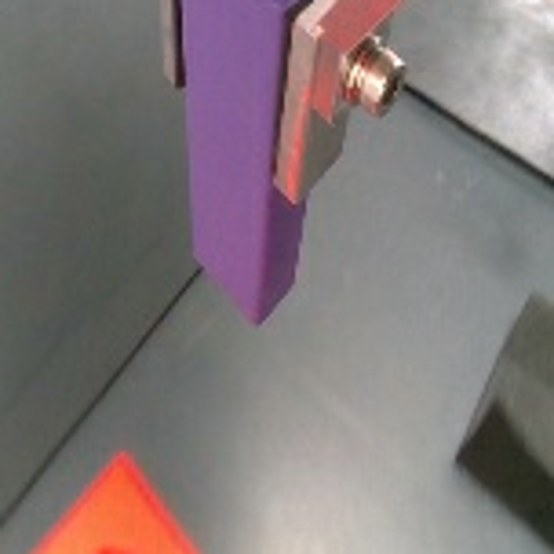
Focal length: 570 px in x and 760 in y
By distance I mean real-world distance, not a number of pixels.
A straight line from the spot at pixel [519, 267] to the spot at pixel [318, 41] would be 0.411 m long.
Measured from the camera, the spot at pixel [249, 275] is 0.195 m away.
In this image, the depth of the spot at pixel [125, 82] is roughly 0.397 m.
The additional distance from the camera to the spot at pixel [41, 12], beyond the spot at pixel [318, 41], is 0.235 m.
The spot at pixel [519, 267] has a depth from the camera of 0.485 m.
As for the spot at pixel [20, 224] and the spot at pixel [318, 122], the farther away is the spot at pixel [20, 224].
